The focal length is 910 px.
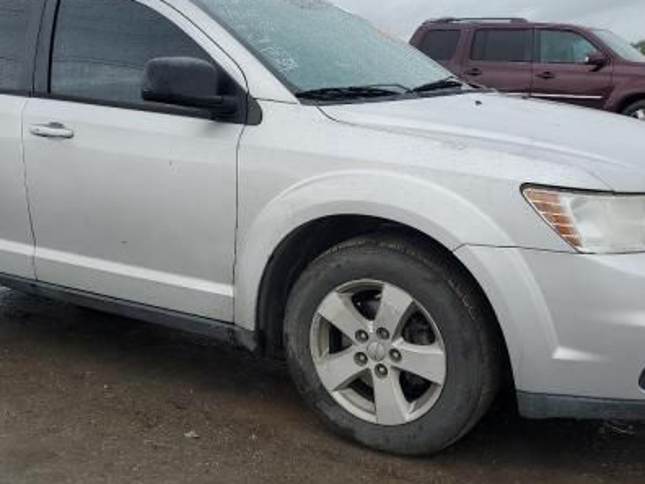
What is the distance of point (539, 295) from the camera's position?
2999 mm

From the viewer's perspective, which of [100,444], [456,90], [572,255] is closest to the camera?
[572,255]

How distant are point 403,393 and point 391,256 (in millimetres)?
514

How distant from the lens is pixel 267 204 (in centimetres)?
344

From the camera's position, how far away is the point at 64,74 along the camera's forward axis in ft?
13.3

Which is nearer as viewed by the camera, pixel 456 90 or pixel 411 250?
pixel 411 250

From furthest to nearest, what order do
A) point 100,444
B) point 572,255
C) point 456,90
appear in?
point 456,90 → point 100,444 → point 572,255

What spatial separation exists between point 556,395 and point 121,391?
1.92 metres

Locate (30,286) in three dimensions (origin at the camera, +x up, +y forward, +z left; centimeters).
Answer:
(-21, 425, 138)

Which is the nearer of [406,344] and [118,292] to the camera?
[406,344]

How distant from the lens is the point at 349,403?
344 centimetres

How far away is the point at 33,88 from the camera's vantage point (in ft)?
13.6

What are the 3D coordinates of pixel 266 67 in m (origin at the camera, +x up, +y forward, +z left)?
(0.68, 3.58, 0.22)

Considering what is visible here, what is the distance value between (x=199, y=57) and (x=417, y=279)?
51.3 inches

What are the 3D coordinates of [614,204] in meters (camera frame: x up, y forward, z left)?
(0.12, 2.98, -0.93)

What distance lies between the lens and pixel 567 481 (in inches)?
128

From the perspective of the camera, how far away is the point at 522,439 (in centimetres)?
358

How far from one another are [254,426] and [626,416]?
142 centimetres

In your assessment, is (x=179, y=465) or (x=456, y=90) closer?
(x=179, y=465)

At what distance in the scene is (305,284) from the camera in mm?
3431

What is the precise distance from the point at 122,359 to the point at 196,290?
96 centimetres

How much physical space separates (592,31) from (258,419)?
10606mm

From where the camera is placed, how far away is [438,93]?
13.3 ft
